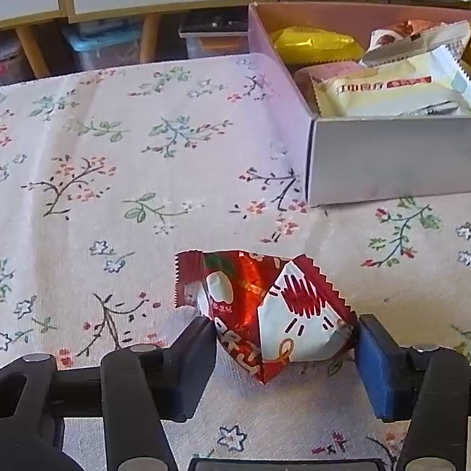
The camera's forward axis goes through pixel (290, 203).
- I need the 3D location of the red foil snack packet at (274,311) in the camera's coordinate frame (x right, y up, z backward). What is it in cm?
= (-0.4, -2.8, -13.4)
